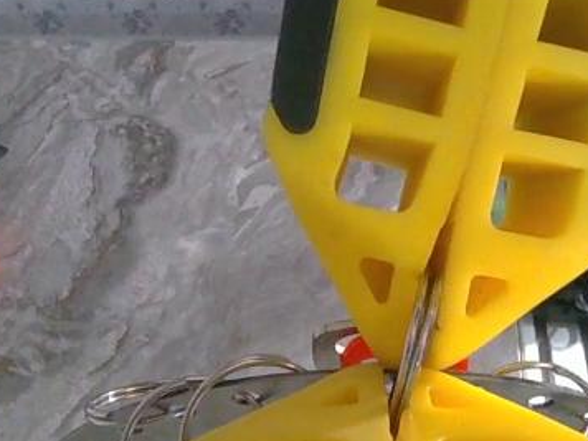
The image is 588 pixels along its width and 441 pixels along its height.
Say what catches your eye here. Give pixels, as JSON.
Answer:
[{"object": "thin silver ring", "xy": [418, 327]}]

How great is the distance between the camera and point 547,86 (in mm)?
76

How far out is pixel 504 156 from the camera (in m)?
0.08

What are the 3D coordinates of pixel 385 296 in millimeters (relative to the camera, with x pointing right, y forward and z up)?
(12, 86, -10)

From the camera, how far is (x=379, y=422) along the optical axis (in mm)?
74

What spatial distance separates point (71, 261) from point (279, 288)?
0.545ft

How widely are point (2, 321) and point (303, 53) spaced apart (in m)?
0.48

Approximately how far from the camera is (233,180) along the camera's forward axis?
0.56 meters

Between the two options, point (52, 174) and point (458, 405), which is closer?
point (458, 405)

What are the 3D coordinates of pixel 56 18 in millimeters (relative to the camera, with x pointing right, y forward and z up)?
(-294, 833, 253)

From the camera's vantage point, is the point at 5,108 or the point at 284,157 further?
the point at 5,108

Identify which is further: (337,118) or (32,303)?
(32,303)

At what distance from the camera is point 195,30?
0.81 metres

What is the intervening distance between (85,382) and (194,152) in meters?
0.22

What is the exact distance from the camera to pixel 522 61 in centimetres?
7.2

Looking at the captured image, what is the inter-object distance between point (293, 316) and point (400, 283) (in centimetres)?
38.5

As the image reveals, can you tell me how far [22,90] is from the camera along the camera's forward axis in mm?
689

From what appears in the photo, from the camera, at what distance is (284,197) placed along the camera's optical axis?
1.775 feet
